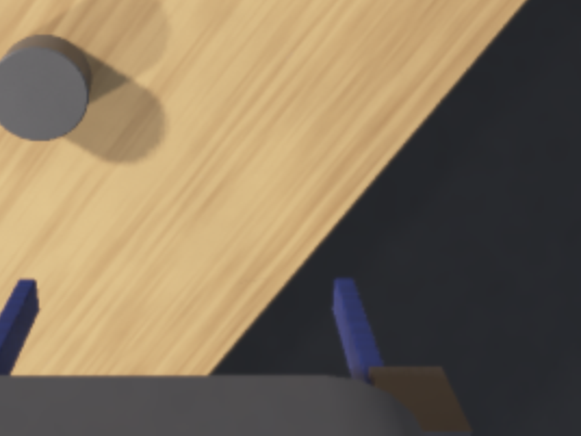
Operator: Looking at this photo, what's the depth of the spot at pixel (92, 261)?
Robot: I'd say 289mm.
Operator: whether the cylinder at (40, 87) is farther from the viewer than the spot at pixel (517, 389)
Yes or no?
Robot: no
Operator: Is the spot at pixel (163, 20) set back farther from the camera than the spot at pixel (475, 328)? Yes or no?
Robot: no
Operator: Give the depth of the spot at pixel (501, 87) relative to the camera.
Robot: Estimated at 1187mm.
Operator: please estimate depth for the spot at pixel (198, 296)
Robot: Somewhere near 314mm.
